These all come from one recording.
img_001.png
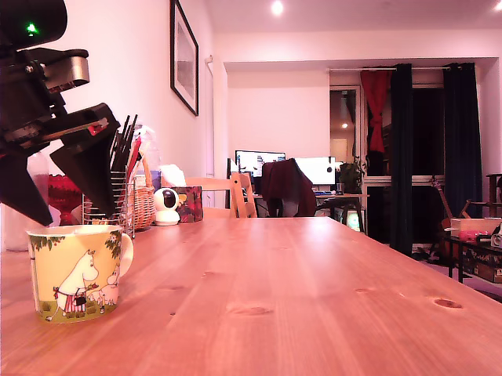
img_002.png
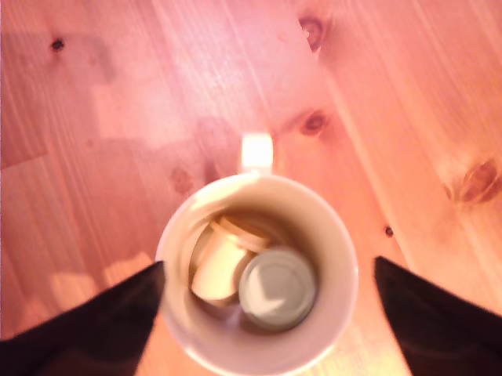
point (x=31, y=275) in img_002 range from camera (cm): 20.7
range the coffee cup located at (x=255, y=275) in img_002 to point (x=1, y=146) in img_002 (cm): 17.7
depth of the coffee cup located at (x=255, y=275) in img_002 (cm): 17.7
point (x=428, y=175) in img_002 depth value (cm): 24.2
